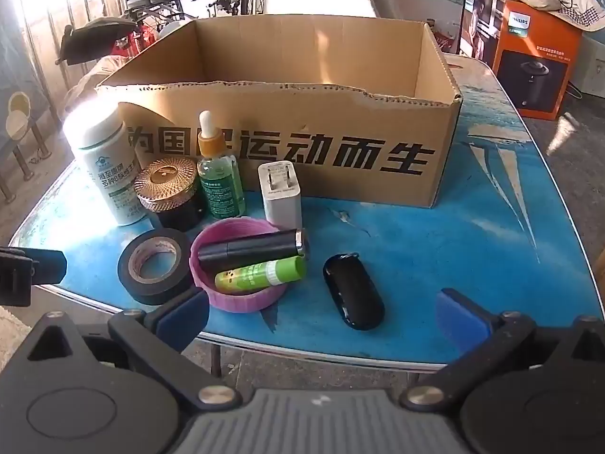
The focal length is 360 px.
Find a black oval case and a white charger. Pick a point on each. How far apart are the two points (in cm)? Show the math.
Black oval case: at (353, 295), depth ≈ 23.7 cm
White charger: at (279, 196), depth ≈ 25.8 cm
Offset in the image plane ≈ 8.6 cm
Depth offset = 25.8 − 23.7 = 2.1 cm
Total distance = √(offset in the image plane² + depth offset²) = √(8.6² + 2.1²) = 8.9 cm
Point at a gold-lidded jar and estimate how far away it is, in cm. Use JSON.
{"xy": [169, 193], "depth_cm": 26.8}
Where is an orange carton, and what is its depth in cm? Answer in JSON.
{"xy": [533, 60], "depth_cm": 120.9}
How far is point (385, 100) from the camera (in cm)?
24.1
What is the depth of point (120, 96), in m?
0.267
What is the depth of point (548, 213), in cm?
31.3
